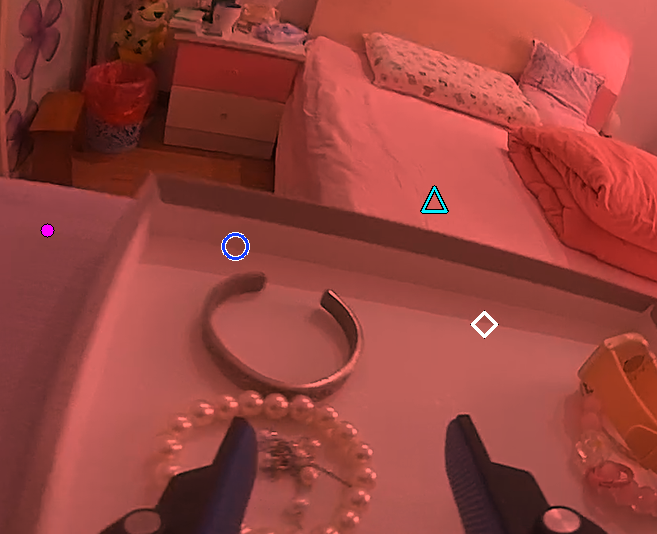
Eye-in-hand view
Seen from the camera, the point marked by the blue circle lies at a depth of 23.2 centimetres.
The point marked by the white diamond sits 25.2 centimetres from the camera.
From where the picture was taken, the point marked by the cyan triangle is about 105.7 centimetres away.
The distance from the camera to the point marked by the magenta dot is 21.6 centimetres.
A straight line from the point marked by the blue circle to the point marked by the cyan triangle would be 88.2 centimetres long.
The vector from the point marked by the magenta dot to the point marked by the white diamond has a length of 23.4 centimetres.
